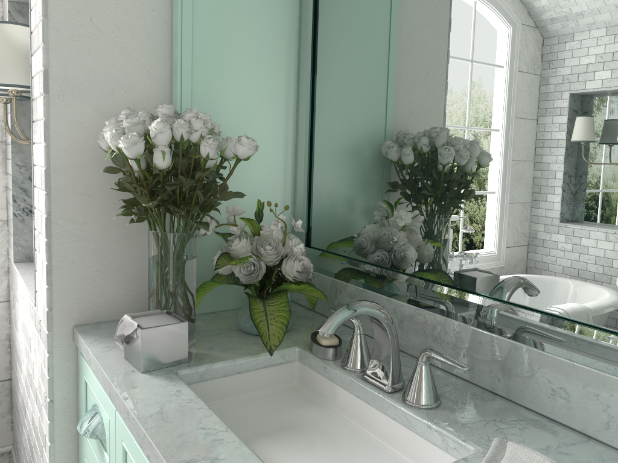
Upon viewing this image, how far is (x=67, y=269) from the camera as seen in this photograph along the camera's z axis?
154 cm

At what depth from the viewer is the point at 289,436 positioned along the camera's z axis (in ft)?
3.93

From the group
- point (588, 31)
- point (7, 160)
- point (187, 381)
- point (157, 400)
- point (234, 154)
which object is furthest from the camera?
point (7, 160)

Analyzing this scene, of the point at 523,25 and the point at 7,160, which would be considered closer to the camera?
the point at 523,25

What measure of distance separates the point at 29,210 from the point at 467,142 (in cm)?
190

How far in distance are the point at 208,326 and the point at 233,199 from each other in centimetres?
41

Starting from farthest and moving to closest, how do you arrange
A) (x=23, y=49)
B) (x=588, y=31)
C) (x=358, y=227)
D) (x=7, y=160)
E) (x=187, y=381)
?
(x=7, y=160) → (x=23, y=49) → (x=358, y=227) → (x=187, y=381) → (x=588, y=31)

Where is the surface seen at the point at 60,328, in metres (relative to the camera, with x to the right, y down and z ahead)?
(-0.72, 0.34, 1.54)

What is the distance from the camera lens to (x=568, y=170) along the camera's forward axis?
41.4 inches

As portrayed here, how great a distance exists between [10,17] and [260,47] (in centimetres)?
118

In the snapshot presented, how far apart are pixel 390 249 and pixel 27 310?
4.46ft

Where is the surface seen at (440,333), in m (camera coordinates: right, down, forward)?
(0.32, 0.31, 1.32)

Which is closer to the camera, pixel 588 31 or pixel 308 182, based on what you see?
pixel 588 31

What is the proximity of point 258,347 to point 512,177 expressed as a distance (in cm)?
78

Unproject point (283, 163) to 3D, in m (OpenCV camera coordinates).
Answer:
(-0.09, -0.16, 1.84)

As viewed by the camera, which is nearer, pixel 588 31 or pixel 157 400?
pixel 588 31

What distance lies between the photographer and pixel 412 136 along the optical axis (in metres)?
1.40

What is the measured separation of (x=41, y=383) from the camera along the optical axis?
1.66 m

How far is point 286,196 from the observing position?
1.85 meters

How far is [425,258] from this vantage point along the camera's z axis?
1.38 metres

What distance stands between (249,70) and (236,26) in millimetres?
138

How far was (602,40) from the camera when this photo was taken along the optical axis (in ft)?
3.25

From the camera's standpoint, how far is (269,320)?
4.60 ft
